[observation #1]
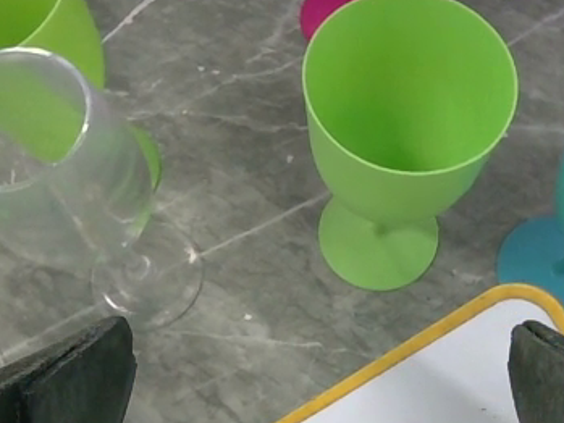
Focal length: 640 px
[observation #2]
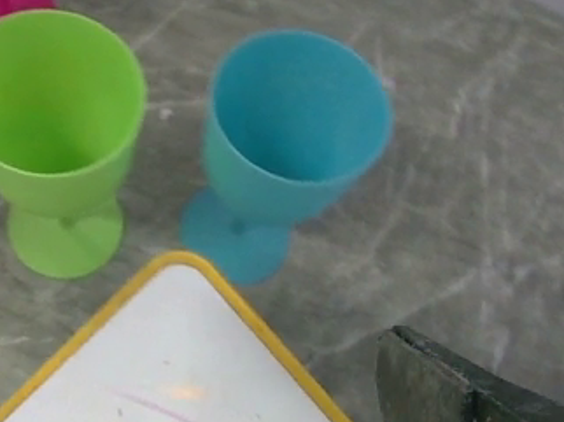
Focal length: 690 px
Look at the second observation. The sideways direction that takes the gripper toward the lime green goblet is left.
